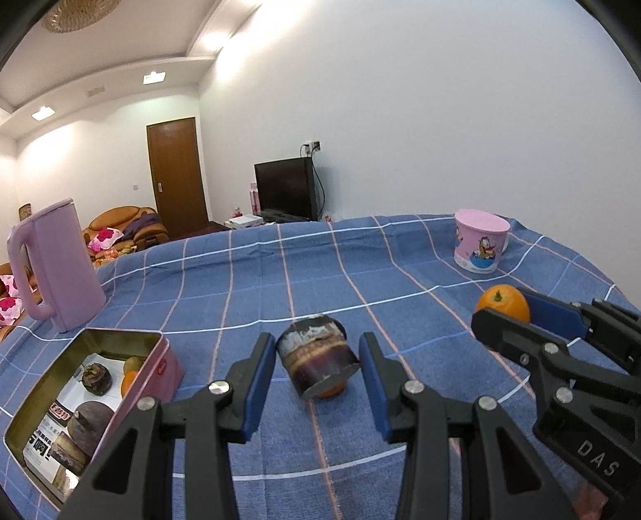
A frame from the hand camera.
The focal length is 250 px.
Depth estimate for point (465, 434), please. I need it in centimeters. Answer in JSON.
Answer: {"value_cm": 6}
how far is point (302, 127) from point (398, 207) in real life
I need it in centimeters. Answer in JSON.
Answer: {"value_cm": 99}
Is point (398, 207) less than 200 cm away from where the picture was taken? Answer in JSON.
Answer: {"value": true}
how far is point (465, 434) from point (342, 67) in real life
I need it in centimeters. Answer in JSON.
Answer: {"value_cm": 171}
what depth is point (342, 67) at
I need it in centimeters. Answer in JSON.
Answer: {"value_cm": 123}
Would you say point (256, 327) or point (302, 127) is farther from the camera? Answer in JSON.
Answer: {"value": "point (302, 127)"}
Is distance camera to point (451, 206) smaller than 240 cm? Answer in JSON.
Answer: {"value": true}
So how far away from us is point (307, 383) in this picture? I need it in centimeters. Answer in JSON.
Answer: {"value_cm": 10}
